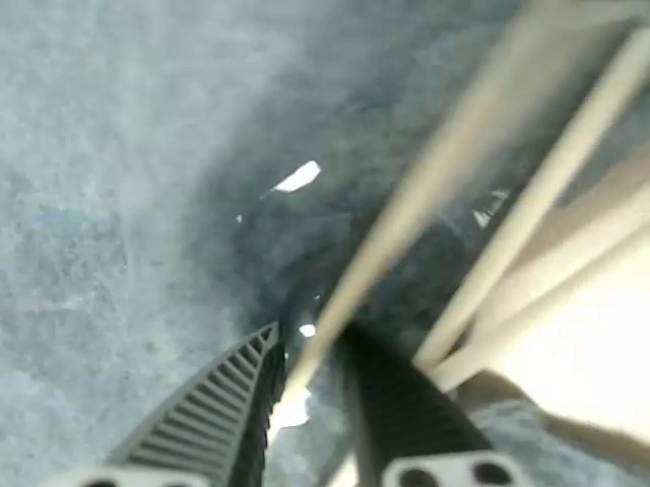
<question>What depth would a depth sensor at the camera report for the surface at (207, 469)? No need to be exact.</question>
<answer>Roughly 8 cm.</answer>
<question>Tell me the distance from the viewpoint to the surface at (445, 413). No need to be exact.</question>
<answer>Roughly 9 cm.</answer>
<question>What is the direct line distance between the surface at (207, 469) and the surface at (445, 413)? No need to be exact.</question>
<answer>Roughly 4 cm.</answer>
<question>The surface at (293, 281) closer than 6 cm to the lens?</question>
<answer>No.</answer>
<question>Checking: how far is the surface at (252, 402) from my camera right now? No need to be exact.</question>
<answer>Roughly 9 cm.</answer>
<question>Camera distance of the surface at (219, 396)? No need to be exact.</question>
<answer>Roughly 9 cm.</answer>
<question>Can you tell how far the surface at (155, 454) is from the camera? No need to be exact.</question>
<answer>Roughly 8 cm.</answer>
<question>How far do you reckon the surface at (293, 281) is from the surface at (188, 462)? No need to be exact.</question>
<answer>Roughly 6 cm.</answer>
